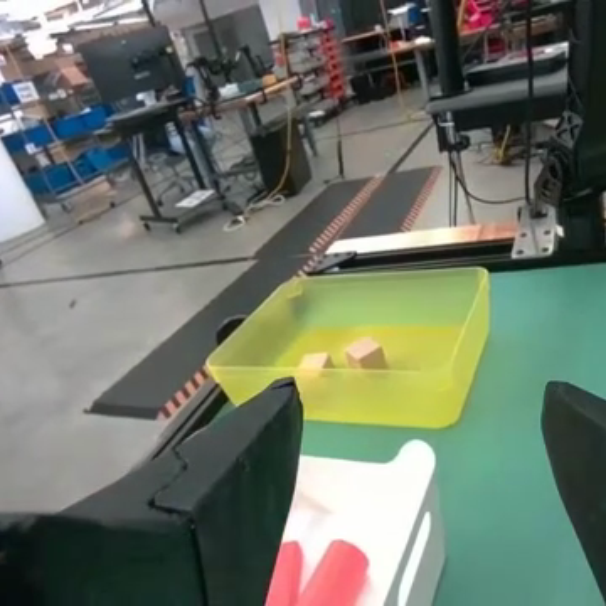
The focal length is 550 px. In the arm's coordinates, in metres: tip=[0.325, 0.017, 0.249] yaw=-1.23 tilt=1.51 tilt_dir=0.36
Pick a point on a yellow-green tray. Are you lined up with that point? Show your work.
Yellow-green tray: pixel (362, 349)
Where the gripper would land if it went straight down: below the image
Error right in the image ~ -0.066 m
Error up in the image ~ 0.401 m
Image right, in the arm's axes = (cos(yaw), sin(yaw)) = (cos(-1.23), sin(-1.23)) = (0.334, -0.942)
Image up, in the arm's axes = (-sin(yaw), cos(yaw)) = (0.942, 0.334)
Move = error right * image right + error up * image up = -0.066 * (0.334, -0.942) + 0.401 * (0.942, 0.334) = (0.356, 0.196) m
New position = tip + move = (0.325, 0.017) + (0.356, 0.196) = (0.681, 0.213) m
Length of the move = sqrt(0.356**2 + 0.196**2) = 0.406 m
Lined up (within 0.02 m)? 0.406 >= 0.02, so no
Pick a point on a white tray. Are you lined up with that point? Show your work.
White tray: pixel (371, 505)
Where the gripper would land if it went straight down: below the image
Error right in the image ~ -0.060 m
Error up in the image ~ 0.210 m
Image right, in the arm's axes = (cos(yaw), sin(yaw)) = (cos(-1.23), sin(-1.23)) = (0.334, -0.942)
Image up, in the arm's axes = (-sin(yaw), cos(yaw)) = (0.942, 0.334)
Move = error right * image right + error up * image up = -0.060 * (0.334, -0.942) + 0.210 * (0.942, 0.334) = (0.178, 0.127) m
New position = tip + move = (0.325, 0.017) + (0.178, 0.127) = (0.503, 0.144) m
Length of the move = sqrt(0.178**2 + 0.127**2) = 0.219 m
Lined up (within 0.02 m)? 0.219 >= 0.02, so no
